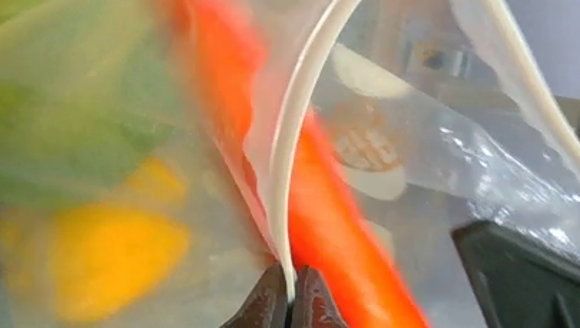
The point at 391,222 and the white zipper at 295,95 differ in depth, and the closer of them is the white zipper at 295,95.
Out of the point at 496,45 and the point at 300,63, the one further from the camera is the point at 496,45.
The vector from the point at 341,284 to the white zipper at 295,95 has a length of 47 millimeters.
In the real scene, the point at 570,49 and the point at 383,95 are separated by 801 millimeters, point to point.
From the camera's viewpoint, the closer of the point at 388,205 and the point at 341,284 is the point at 341,284.
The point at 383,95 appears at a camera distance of 196 millimeters.
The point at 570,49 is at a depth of 887 millimeters.
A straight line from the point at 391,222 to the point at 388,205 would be 6 millimeters long.
